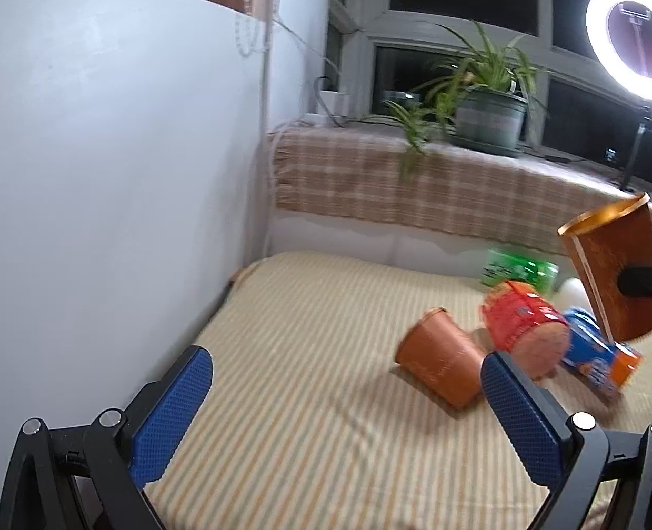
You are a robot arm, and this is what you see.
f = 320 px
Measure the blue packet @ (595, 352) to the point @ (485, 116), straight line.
About 426 mm
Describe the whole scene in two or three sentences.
A gripper with blue textured pads reaches over a surface covered in striped fabric, where copper-coloured cups, a red container and a few other colourful items are gathered on the right. Behind them, a plaid cloth covers the windowsill, which holds a leafy potted plant. The windows are dark, and a plain pale wall fills the left side.
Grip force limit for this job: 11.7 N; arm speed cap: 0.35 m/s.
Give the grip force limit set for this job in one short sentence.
The grip force limit is 11.7 N.
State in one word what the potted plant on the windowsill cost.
Unknown
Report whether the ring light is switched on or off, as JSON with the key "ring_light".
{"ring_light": "on"}
